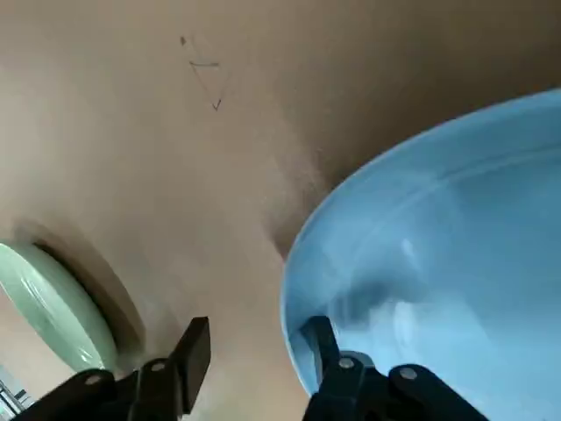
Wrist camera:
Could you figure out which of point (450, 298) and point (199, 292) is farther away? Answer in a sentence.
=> Of point (450, 298) and point (199, 292), the more remote from the camera is point (199, 292).
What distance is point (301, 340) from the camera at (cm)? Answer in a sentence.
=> From where the picture was taken, point (301, 340) is about 14.0 centimetres away.
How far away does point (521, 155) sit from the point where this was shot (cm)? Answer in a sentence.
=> The photo places point (521, 155) at a depth of 8.7 centimetres.
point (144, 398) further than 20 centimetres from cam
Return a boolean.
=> False
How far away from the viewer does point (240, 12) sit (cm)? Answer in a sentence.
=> From the viewpoint of this photo, point (240, 12) is 12.0 centimetres away.
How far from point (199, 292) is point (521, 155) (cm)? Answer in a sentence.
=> The straight-line distance between point (521, 155) and point (199, 292) is 19.3 centimetres.
